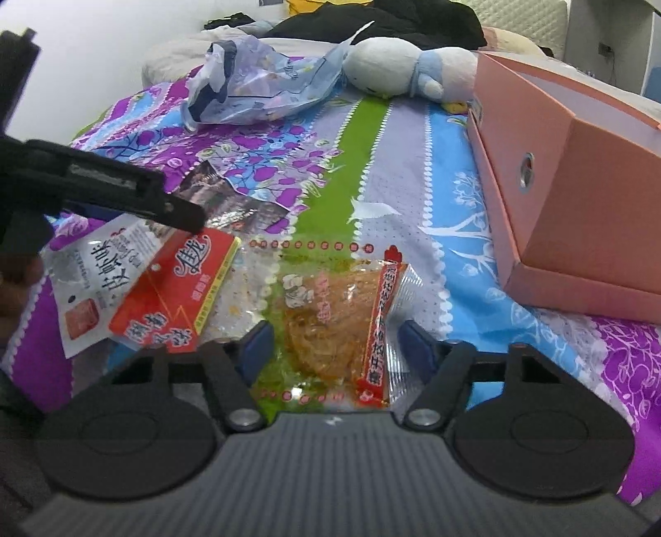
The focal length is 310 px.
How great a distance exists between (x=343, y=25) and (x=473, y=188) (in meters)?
0.65

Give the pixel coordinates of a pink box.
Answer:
(578, 174)

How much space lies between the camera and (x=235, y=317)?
15.6 cm

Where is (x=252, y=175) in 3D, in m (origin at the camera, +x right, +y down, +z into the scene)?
(-0.082, -0.080, 0.285)

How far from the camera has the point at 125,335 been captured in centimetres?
14.8

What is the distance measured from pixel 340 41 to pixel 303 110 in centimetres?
41.4

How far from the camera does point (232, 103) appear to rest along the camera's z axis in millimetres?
343

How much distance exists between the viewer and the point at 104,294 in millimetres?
165

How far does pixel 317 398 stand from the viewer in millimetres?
120

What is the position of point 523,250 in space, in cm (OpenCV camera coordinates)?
(10.2, -0.4, 14.5)

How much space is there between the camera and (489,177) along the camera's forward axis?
22.5cm

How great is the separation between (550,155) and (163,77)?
87.1cm

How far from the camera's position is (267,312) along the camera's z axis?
0.15m

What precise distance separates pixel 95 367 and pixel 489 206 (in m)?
0.31

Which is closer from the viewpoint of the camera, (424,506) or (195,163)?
(424,506)

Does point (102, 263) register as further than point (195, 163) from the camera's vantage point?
No

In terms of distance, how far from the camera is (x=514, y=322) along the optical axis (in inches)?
5.83

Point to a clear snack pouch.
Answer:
(330, 313)

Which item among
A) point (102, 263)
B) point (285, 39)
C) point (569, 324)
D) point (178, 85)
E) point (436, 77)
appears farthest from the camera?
point (285, 39)
